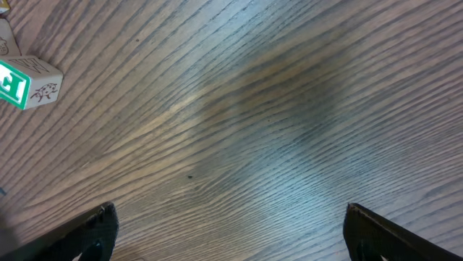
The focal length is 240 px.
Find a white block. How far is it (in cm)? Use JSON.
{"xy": [31, 79], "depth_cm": 17.2}
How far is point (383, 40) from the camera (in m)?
0.156
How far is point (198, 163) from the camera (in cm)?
21.0
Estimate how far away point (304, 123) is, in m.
0.183
